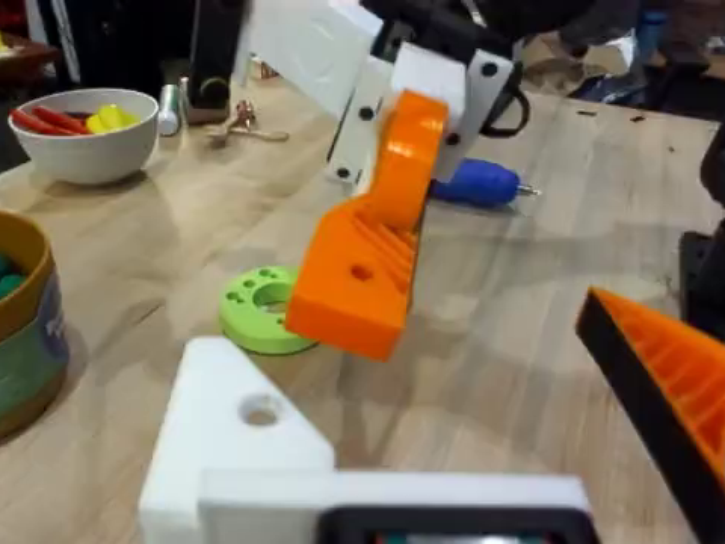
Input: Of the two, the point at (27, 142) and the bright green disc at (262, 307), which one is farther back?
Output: The point at (27, 142).
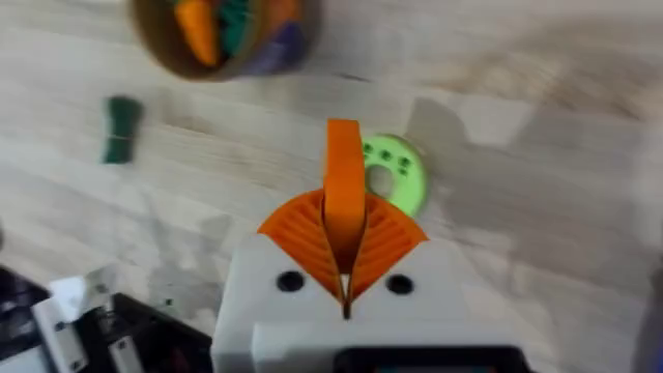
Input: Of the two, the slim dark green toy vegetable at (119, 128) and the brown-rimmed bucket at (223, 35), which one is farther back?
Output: The slim dark green toy vegetable.
